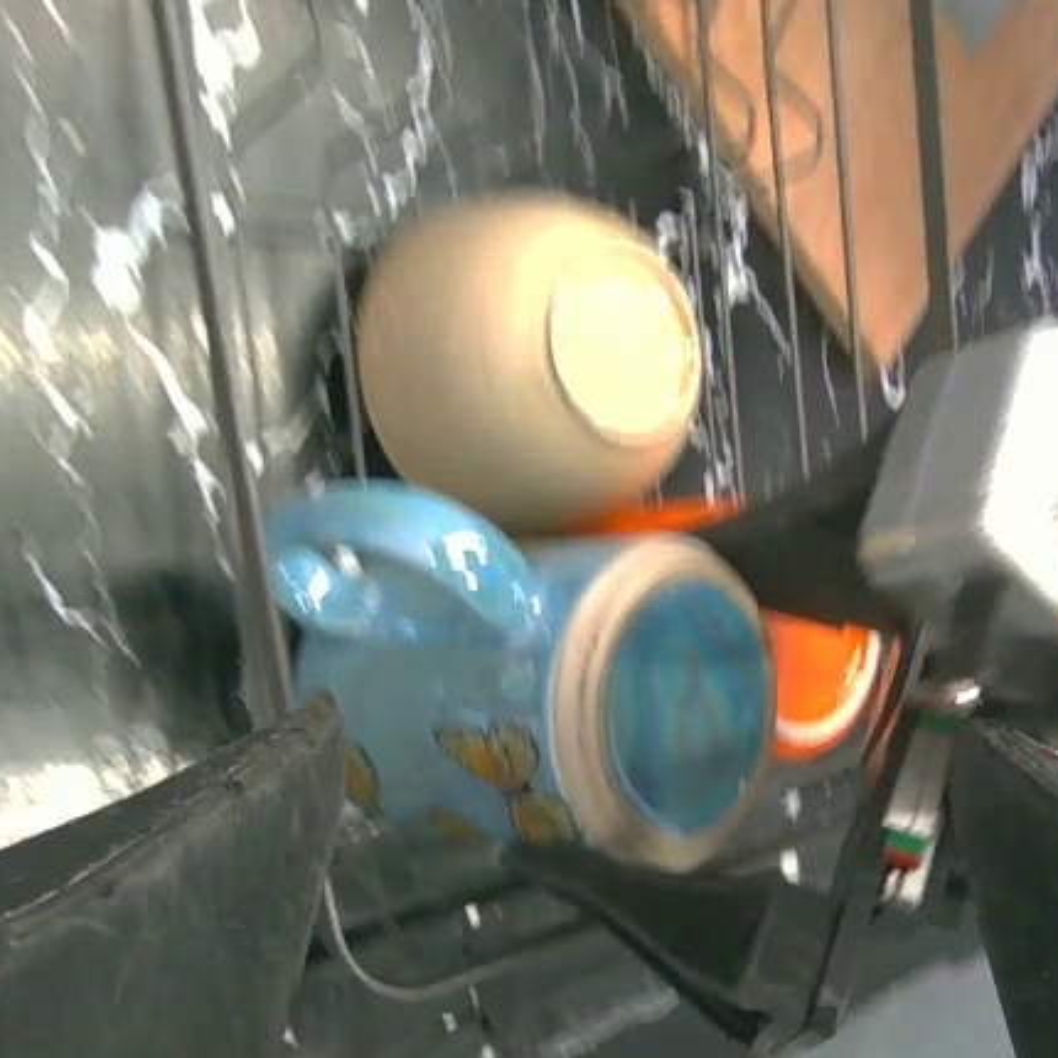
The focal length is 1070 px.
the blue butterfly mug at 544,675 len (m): 0.132
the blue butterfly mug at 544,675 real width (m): 0.074
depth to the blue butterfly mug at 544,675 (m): 0.238
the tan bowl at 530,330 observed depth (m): 0.301
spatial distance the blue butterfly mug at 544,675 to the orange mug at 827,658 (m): 0.133
